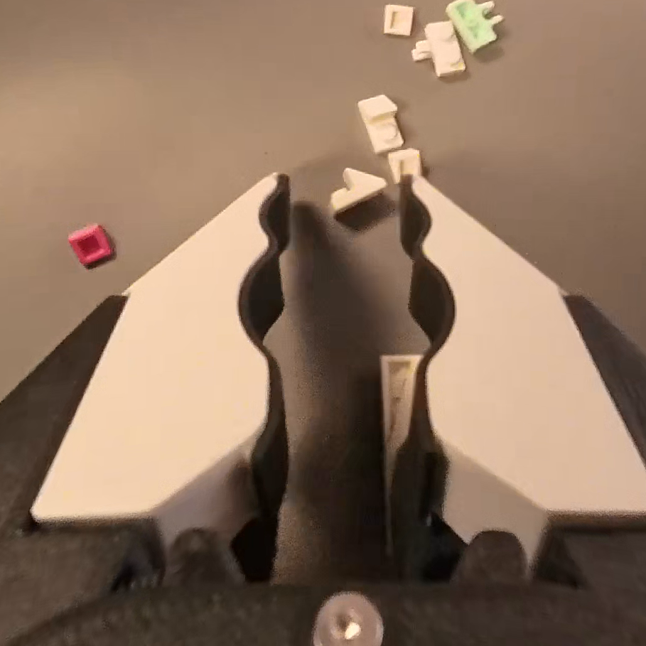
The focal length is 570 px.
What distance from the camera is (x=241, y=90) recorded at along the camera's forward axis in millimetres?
157

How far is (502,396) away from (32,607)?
0.188 feet

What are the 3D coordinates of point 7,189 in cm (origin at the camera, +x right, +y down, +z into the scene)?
(-8.2, -3.6, 15.0)

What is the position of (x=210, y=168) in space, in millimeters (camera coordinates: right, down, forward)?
(-31, -44, 155)

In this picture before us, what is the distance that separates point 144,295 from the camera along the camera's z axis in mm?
96

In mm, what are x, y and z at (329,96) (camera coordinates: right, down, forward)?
(2, -67, 159)

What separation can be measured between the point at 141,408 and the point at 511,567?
1.89 inches

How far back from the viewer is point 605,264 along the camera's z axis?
16.5 centimetres

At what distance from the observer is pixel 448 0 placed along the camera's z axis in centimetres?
16.3

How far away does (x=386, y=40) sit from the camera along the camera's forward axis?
0.16m

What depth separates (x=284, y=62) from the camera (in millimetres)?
158

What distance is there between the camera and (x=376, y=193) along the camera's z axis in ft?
0.51

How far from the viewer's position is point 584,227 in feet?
0.54

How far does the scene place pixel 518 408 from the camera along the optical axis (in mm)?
77
